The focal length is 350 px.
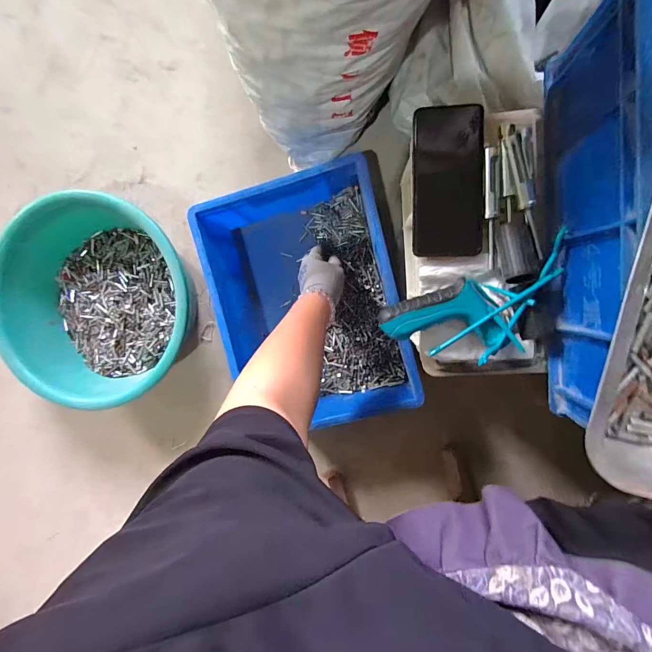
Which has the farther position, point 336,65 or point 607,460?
point 336,65

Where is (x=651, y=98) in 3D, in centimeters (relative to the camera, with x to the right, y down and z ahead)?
(22.6, -15.8, 23.3)

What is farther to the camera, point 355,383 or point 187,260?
point 187,260

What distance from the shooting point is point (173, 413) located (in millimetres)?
747

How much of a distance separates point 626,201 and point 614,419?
0.544 feet

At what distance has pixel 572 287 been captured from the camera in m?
0.36

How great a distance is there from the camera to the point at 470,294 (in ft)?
1.25

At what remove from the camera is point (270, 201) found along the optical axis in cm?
61.7

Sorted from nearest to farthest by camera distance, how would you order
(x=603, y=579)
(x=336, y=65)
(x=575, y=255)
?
1. (x=603, y=579)
2. (x=575, y=255)
3. (x=336, y=65)

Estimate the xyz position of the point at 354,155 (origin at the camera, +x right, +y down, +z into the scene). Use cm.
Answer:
(4.4, -26.3, 53.4)

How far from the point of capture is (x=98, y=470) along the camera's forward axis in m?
0.90

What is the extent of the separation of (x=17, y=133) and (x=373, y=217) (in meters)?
0.85

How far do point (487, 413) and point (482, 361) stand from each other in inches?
15.26

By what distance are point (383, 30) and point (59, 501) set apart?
1112 millimetres

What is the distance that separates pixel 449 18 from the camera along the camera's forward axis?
0.45m

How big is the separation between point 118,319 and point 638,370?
0.79 m

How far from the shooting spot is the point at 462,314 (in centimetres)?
38.8

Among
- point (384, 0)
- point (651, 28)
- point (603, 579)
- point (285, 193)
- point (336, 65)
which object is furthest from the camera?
point (285, 193)

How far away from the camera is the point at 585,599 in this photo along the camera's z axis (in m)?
0.24

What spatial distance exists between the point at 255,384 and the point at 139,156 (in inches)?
25.64

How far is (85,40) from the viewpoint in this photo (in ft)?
2.44

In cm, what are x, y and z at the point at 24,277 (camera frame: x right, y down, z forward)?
(-54.9, -9.0, 65.6)

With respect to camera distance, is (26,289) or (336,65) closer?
(336,65)
